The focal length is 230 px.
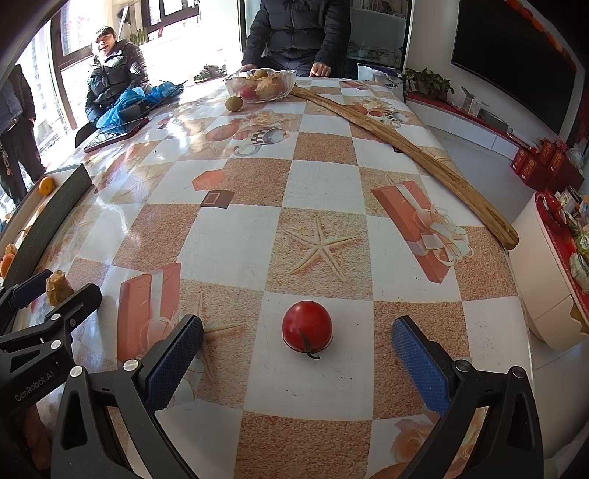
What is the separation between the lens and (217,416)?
0.274 feet

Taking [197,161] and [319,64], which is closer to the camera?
[197,161]

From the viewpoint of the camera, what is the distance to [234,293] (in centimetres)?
12.3

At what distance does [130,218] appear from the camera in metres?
0.16

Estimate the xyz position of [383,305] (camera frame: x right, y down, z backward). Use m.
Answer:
(0.049, 0.030, -0.119)

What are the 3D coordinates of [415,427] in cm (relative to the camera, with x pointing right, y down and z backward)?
(6.0, 8.8, -7.7)

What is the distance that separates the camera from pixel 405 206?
16.6 cm

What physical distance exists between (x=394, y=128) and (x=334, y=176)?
15.6cm

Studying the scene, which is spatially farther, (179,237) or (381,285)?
(179,237)

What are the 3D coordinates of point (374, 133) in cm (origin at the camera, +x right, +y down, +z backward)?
(9.2, -14.0, -23.1)

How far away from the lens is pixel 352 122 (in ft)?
0.83

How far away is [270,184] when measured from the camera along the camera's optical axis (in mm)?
178

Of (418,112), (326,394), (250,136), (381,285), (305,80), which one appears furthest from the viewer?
(418,112)

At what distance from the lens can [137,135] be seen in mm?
274

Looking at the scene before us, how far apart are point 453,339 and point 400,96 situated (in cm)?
169.8

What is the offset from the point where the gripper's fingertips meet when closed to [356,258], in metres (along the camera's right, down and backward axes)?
(0.036, -0.033, -0.008)

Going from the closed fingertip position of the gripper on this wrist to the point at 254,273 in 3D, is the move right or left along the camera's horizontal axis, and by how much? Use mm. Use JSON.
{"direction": "left", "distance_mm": 26}

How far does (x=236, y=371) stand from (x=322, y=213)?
0.12 meters

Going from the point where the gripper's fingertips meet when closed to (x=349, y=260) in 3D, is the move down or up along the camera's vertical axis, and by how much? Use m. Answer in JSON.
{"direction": "up", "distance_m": 0.031}

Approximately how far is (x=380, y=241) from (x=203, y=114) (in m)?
0.34

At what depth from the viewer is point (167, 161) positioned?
0.691 feet

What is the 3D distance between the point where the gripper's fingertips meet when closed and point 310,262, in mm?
32

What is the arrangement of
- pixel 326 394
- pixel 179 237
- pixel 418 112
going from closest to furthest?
1. pixel 326 394
2. pixel 179 237
3. pixel 418 112

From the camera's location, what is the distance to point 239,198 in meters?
0.17

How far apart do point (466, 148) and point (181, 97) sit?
2.10 metres

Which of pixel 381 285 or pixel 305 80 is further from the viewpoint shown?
pixel 305 80
